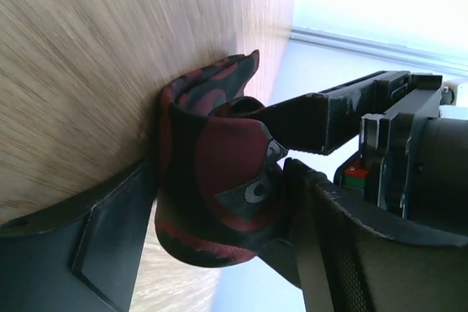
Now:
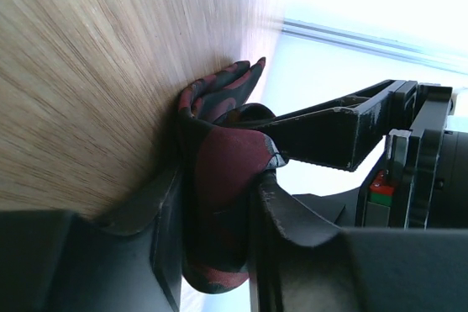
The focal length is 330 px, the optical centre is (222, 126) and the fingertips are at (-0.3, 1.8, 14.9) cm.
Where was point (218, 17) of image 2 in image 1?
[204, 22]
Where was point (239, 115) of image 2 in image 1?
[230, 109]
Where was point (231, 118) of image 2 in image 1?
[222, 112]
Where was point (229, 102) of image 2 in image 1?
[217, 94]
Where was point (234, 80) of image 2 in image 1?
[220, 71]
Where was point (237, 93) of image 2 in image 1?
[225, 85]
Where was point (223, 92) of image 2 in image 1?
[209, 84]
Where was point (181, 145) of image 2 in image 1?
[163, 137]
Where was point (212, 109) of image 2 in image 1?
[198, 102]
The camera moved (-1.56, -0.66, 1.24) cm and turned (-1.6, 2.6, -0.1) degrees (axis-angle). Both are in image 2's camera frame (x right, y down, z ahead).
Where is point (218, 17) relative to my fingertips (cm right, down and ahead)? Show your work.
Same point in image 1: (204, 22)
Lens distortion: small
Corrected for the turn = (204, 22) rotated by (1.6, -2.6, 0.1) degrees = (189, 11)
Parallax in x = 189 - 218 = -29 px
Pixels from centre = 189 - 222 = -33 px
Depth = (focal length * move right - pixels from centre * move ahead) / parallax = (330 * (-1.56) - (-33) * 1.24) / (-29) = (-514.8 - (-40.92)) / (-29) = -473.88 / (-29) = 16.3 cm
Right of the camera = (x - centre x) * depth / focal length = (218 - 222) * 16.3 / 330 = -0.2 cm
Down from the camera = (y - centre y) * depth / focal length = (17 - 126) * 16.3 / 330 = -5.4 cm
Offset = (right, down, depth) - fingertips = (-0.2, -5.4, 16.3) - (-0.3, 1.8, 14.9) = (0.1, -7.2, 1.4) cm
If I closed now, would that point be between the fingertips? no
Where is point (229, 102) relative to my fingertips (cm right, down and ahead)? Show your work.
Same point in image 1: (217, 94)
Lens distortion: small
Corrected for the turn = (217, 94) rotated by (1.6, -2.6, 0.1) degrees = (202, 85)
Parallax in x = 202 - 229 = -27 px
Pixels from centre = 202 - 222 = -20 px
Depth = (focal length * move right - pixels from centre * move ahead) / parallax = (330 * (-1.56) - (-20) * 1.24) / (-27) = (-514.8 - (-24.8)) / (-27) = -490 / (-27) = 18.1 cm
Right of the camera = (x - centre x) * depth / focal length = (229 - 222) * 18.1 / 330 = 0.4 cm
Down from the camera = (y - centre y) * depth / focal length = (102 - 126) * 18.1 / 330 = -1.3 cm
Offset = (right, down, depth) - fingertips = (0.4, -1.3, 18.1) - (-0.3, 1.8, 14.9) = (0.7, -3.1, 3.2) cm
If I closed now, would that point be between the fingertips? no
